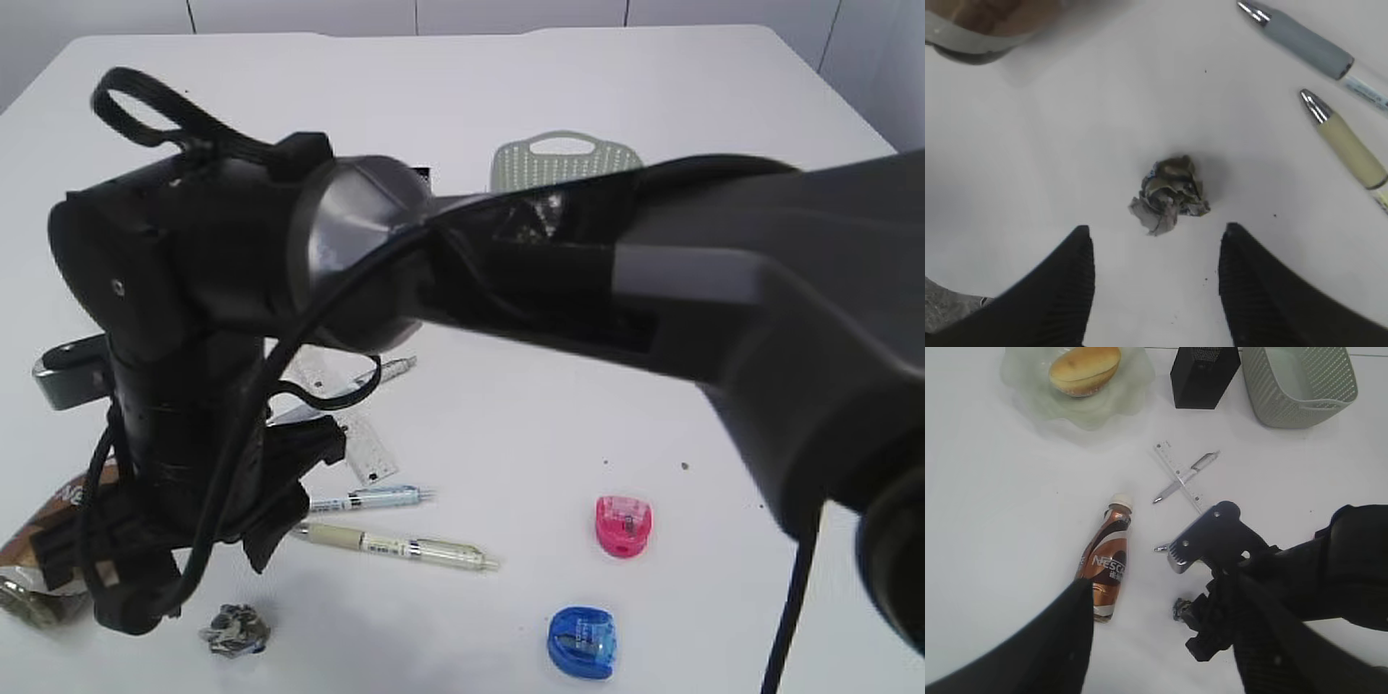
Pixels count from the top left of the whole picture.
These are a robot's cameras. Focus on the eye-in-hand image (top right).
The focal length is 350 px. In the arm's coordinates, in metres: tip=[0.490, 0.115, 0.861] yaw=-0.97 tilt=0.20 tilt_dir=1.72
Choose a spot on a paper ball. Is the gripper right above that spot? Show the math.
Paper ball: pixel (1170, 195)
Going straight down, the gripper lands at: (1169, 183)
Offset right in the image ≈ 0.000 m
Offset up in the image ≈ -0.005 m
Image right, in the arm's axes = (cos(yaw), sin(yaw)) = (cos(-0.97), sin(-0.97)) = (0.565, -0.825)
Image up, in the arm's axes = (-sin(yaw), cos(yaw)) = (0.825, 0.565)
Move = offset right × image right + offset up × image up = 0.000 × (0.565, -0.825) + (-0.005) × (0.825, 0.565) = (-0.004, -0.003) m
Target = tip + move = (0.490, 0.115) + (-0.004, -0.003) = (0.486, 0.112) m
Length of the move = √((-0.004)² + (-0.003)²) = 0.005 m
Lined up (within 0.02 m)? 0.005 < 0.02, so yes
